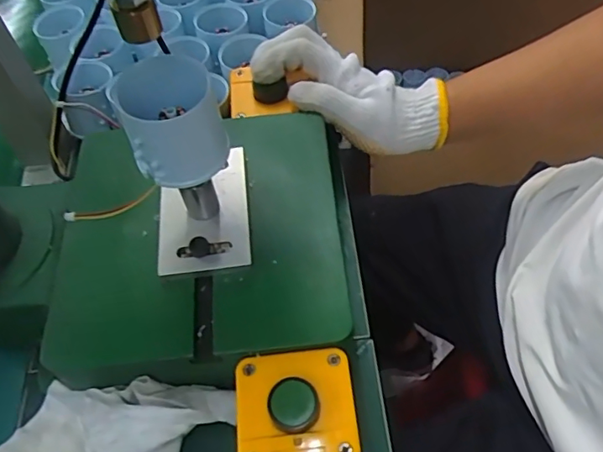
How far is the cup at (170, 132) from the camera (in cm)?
30.2
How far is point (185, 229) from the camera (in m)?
0.36
